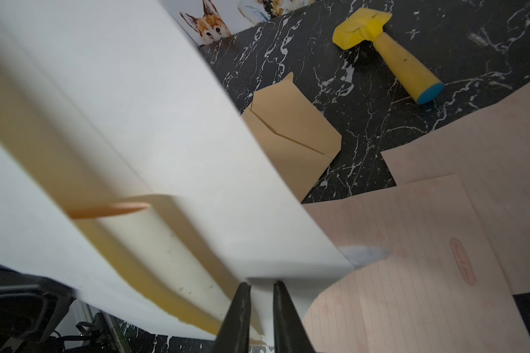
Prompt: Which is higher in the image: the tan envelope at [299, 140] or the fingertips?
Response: The tan envelope at [299, 140] is higher in the image.

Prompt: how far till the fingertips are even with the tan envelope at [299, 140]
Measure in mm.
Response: Something like 229 mm.

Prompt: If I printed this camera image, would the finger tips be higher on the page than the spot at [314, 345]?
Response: Yes.

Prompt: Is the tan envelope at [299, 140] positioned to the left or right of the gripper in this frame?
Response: It's right for the tan envelope at [299, 140].

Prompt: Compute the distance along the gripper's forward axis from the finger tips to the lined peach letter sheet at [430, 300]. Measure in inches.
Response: 1.8 in or so.

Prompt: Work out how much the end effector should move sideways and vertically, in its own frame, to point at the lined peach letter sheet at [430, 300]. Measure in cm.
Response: You'd move 14.2 cm right and 7.3 cm down.

